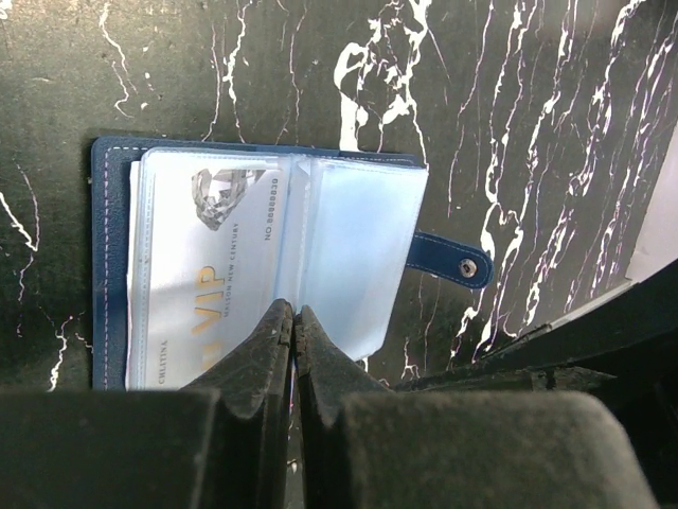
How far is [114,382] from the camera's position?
162 mm

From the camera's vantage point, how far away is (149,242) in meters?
0.152

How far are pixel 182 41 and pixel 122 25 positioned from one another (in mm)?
20

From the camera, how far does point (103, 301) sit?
0.491ft

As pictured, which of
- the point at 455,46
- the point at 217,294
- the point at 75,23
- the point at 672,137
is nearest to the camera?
the point at 75,23

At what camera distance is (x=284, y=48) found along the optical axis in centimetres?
17.2

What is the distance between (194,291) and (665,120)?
1.863 ft

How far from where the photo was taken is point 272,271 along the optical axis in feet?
0.618

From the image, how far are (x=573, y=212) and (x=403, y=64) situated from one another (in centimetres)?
27.9

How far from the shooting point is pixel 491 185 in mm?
310

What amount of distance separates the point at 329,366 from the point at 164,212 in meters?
0.091

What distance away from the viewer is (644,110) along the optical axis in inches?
18.58

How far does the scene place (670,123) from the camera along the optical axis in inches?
21.43

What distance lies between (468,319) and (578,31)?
214mm

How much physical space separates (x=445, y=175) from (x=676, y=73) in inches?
15.55

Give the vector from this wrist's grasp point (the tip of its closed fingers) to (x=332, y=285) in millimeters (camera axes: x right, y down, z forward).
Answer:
(12, -5, 57)

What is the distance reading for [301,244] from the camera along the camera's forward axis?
0.621ft

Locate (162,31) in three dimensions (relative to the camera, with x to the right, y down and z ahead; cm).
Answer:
(-5.5, -7.0, 13.9)

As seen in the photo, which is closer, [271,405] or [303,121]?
[271,405]

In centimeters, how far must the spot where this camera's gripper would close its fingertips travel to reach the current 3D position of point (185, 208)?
5.3

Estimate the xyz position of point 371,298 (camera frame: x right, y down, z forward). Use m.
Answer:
(0.015, 0.021, 0.224)

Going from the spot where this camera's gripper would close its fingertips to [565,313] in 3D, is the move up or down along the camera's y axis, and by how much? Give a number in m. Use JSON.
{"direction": "down", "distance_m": 0.043}

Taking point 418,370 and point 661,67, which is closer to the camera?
point 418,370

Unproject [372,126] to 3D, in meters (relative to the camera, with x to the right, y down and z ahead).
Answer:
(0.015, -0.060, 0.217)

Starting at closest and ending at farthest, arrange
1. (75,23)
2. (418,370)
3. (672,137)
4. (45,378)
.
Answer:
(75,23)
(45,378)
(418,370)
(672,137)

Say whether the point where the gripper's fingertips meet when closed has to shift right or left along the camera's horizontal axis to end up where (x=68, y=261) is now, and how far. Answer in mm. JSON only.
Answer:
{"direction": "left", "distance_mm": 71}

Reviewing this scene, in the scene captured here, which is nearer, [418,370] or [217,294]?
[217,294]
